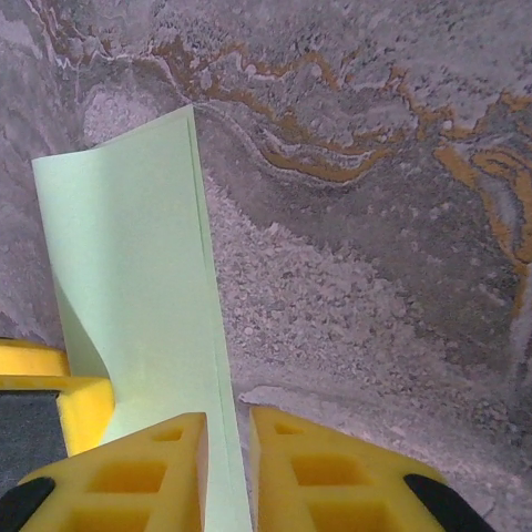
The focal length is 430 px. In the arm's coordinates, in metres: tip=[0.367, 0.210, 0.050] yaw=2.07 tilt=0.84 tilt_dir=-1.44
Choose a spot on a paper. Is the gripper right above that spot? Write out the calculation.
Paper: pixel (123, 202)
Going straight down, the gripper lands at: (316, 383)
Offset right in the picture ≈ -0.085 m
Offset up in the picture ≈ 0.047 m
Picture right, in the arm's axes = (cos(yaw), sin(yaw)) = (cos(2.07), sin(2.07)) = (-0.479, 0.878)
Picture up, in the arm's axes = (-sin(yaw), cos(yaw)) = (-0.878, -0.479)
Move = offset right × picture right + offset up × picture up = -0.085 × (-0.479, 0.878) + 0.047 × (-0.878, -0.479) = (-0.001, -0.097) m
Goal = tip + move = (0.367, 0.210) + (-0.001, -0.097) = (0.366, 0.113) m
Distance to move = √((-0.001)² + (-0.097)²) = 0.097 m
Lined up (within 0.02 m)? 0.097 ≥ 0.02, so no
